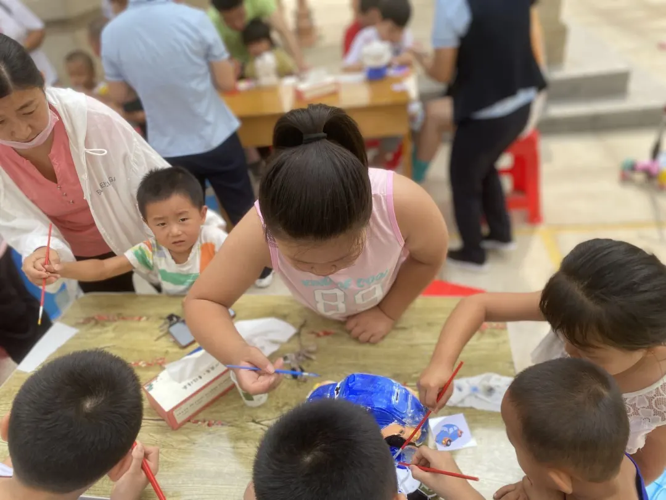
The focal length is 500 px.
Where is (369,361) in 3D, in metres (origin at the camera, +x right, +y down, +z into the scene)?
(0.10, 0.29, 1.31)

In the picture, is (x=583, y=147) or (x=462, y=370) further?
(x=583, y=147)

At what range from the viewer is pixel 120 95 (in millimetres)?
2426

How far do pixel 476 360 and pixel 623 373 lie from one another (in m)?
0.35

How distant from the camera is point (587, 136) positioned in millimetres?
4098

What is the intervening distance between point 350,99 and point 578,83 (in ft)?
8.09

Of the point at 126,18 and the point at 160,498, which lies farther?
the point at 126,18

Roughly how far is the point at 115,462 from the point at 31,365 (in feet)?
2.06

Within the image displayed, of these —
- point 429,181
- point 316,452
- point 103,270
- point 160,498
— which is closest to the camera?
point 316,452

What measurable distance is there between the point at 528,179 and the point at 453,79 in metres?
1.00

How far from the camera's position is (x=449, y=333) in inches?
47.6

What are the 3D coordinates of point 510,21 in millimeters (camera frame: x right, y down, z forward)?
(769, -989, 2152)

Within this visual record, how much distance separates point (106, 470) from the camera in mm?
910

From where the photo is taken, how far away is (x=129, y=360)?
1.36 metres

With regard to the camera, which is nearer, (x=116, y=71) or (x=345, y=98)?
(x=116, y=71)

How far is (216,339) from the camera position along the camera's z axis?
47.1 inches

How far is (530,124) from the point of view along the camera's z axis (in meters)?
2.69

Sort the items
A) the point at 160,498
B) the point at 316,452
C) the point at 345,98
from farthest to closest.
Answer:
1. the point at 345,98
2. the point at 160,498
3. the point at 316,452

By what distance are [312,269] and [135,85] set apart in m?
1.68

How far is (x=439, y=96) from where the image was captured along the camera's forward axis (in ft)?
13.8

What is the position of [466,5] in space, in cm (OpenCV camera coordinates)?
(57, -105, 213)

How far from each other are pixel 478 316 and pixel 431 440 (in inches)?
12.7

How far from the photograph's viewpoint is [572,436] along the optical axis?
2.60 ft
